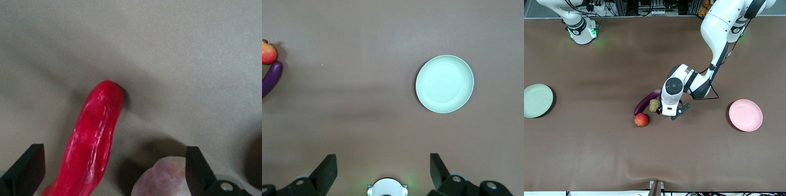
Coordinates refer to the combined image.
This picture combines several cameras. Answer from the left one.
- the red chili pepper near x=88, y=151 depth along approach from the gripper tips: 1 cm
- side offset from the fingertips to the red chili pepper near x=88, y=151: 2 cm left
